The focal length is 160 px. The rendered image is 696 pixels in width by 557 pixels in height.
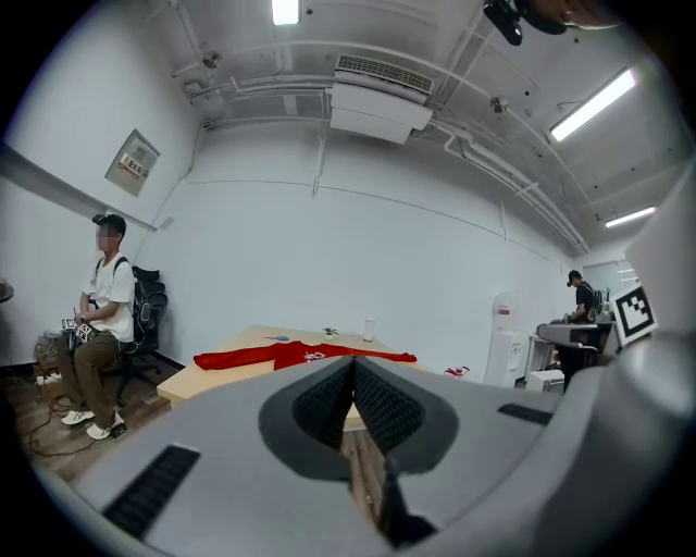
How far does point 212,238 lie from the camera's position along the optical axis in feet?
4.348

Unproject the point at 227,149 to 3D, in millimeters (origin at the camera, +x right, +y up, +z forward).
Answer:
(-1522, 1580, 1436)

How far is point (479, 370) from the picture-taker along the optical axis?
1.538 metres

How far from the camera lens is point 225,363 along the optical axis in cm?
45.8

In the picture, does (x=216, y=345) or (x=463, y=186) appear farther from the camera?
(x=463, y=186)

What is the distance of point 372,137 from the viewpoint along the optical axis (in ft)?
5.615

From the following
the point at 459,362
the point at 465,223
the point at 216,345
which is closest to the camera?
the point at 216,345

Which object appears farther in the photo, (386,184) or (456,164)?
(456,164)

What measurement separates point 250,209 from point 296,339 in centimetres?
132.3

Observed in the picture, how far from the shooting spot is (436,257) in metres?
1.609

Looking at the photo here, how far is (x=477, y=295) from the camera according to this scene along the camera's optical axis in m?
1.639

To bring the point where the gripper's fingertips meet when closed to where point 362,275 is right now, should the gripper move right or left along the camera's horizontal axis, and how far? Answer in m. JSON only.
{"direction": "right", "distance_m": 0.099}

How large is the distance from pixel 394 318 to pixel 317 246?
38.18 inches

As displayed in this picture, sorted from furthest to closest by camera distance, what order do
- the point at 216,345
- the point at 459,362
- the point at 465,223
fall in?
the point at 465,223, the point at 459,362, the point at 216,345

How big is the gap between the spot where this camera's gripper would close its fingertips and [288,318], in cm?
138.9

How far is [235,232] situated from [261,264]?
0.447 meters

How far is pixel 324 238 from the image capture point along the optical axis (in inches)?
57.99

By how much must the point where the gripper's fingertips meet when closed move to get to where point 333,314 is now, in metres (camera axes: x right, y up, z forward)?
(-0.161, -0.278, 1.294)

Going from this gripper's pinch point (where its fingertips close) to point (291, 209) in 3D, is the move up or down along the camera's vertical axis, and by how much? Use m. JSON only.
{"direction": "up", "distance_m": 0.705}

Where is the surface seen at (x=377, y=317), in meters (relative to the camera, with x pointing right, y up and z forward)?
(0.245, -0.365, 1.454)

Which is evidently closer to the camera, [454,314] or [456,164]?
[454,314]

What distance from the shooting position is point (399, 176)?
1674mm

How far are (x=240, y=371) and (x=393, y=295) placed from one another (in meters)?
1.304

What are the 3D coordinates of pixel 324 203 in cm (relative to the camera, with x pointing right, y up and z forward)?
(-25.6, 71.4, 151.3)

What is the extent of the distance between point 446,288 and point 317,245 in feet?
4.530

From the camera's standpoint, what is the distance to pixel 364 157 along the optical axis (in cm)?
164.9

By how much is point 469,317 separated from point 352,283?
4.522ft
